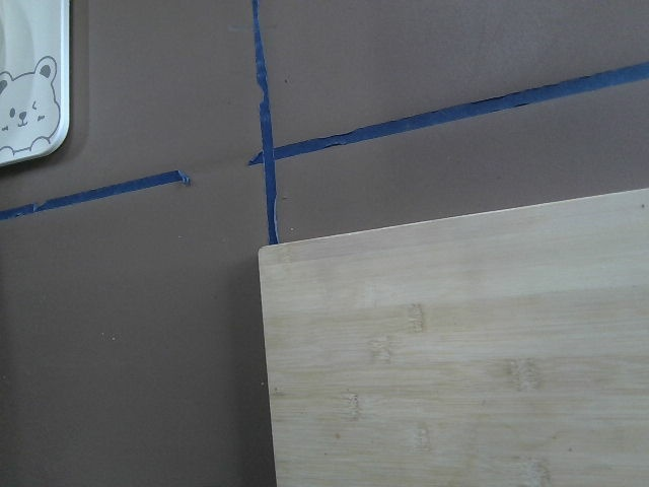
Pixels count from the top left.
Operator: The surface at (x=373, y=374) — depth (centimeters)?
Robot: about 31.7cm
Operator: The surface at (x=452, y=393) — depth (centimeters)?
Robot: about 29.7cm
Operator: The surface at (x=441, y=285) — depth (centimeters)?
Robot: about 30.6cm
Operator: The surface at (x=212, y=424) — depth (centimeters)?
Robot: about 38.1cm
